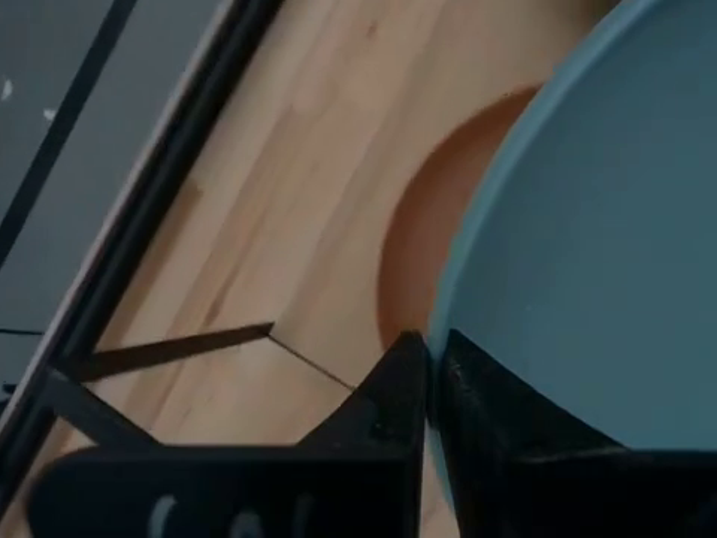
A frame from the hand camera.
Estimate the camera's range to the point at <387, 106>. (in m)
0.291 m from the camera.
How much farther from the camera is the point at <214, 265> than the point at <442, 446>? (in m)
Around 0.219 m deeper.
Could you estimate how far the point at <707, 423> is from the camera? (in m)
Estimated at 0.136 m.
